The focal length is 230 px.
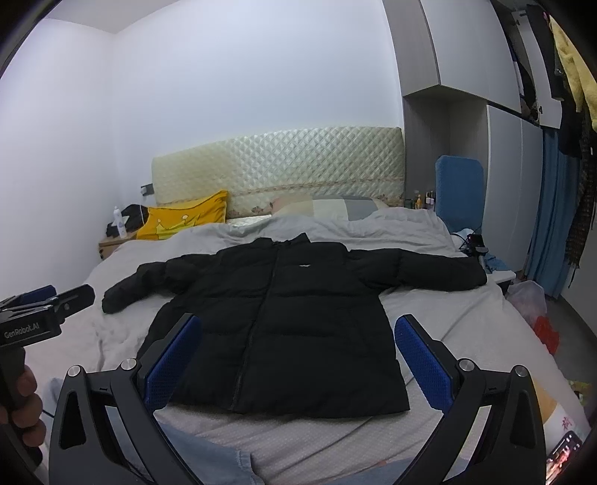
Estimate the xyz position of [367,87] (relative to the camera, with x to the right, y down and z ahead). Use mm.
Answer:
(459, -1055, 1167)

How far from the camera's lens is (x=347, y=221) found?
98.4cm

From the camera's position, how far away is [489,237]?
1.036 m

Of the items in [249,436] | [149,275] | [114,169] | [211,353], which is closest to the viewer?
[249,436]

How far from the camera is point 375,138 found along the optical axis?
1227mm

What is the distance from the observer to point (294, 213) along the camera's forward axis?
1.123 m

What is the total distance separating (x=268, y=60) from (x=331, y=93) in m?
0.483

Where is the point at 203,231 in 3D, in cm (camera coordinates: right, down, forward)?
(-41.6, -8.1, 95.9)

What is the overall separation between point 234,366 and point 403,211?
997mm

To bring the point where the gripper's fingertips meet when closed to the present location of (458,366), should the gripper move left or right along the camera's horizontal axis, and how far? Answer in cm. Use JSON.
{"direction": "right", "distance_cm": 6.0}

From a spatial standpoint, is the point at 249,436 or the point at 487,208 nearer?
the point at 249,436

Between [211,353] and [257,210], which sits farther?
[257,210]

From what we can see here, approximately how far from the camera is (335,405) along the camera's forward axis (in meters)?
0.277

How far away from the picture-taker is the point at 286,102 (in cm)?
122.6

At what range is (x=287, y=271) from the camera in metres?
0.671

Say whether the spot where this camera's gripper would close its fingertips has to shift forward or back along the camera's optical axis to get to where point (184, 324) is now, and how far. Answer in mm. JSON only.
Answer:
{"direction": "back", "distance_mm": 36}

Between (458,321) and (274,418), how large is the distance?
46.0 cm

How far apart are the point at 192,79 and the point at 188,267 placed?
1.377 m

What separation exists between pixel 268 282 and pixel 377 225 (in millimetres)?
553

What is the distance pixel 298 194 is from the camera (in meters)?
1.345

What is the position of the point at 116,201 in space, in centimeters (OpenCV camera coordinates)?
(-149.7, -40.1, 144.2)

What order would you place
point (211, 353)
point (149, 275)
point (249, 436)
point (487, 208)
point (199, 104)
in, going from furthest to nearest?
point (199, 104) > point (487, 208) > point (149, 275) > point (211, 353) > point (249, 436)

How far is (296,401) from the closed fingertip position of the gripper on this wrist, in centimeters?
24.0

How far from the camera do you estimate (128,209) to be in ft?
4.826

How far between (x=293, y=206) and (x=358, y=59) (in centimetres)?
112.1

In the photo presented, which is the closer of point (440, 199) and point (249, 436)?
point (249, 436)

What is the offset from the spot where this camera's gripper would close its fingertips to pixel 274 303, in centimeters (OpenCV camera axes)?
(-5.3, 9.0, 40.1)
